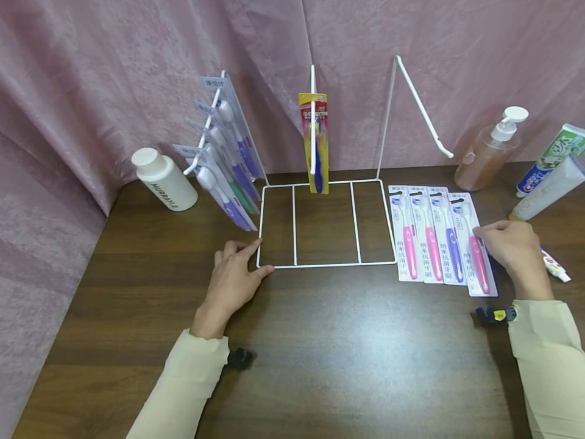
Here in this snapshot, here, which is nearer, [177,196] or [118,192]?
[177,196]

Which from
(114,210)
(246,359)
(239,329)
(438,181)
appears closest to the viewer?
(246,359)

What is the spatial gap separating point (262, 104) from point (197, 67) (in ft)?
0.362

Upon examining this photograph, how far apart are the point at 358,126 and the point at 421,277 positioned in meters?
0.317

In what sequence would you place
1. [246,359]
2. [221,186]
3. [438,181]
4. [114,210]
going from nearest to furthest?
1. [221,186]
2. [246,359]
3. [438,181]
4. [114,210]

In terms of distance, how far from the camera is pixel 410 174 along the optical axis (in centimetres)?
63.0

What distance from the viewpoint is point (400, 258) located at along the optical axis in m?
0.524

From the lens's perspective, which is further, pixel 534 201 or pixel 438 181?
pixel 438 181

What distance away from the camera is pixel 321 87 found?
45.4 centimetres

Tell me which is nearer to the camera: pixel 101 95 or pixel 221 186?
pixel 221 186

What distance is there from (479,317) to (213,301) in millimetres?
404

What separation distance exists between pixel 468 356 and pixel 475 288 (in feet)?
0.390

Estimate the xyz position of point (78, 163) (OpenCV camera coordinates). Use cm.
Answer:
(-37.8, -11.0, 53.4)

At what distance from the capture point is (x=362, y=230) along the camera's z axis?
0.565 m

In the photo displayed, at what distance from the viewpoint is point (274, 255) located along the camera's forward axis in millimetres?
561

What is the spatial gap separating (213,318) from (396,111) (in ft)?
1.537

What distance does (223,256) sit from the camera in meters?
0.516

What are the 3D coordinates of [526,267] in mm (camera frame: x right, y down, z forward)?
(316, 71, 386)

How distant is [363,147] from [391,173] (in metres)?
0.104

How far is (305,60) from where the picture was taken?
389 millimetres

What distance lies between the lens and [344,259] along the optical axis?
53.9 centimetres

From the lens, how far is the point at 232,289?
1.467 feet

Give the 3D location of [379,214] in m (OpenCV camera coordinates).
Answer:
(0.173, -0.010, 0.578)
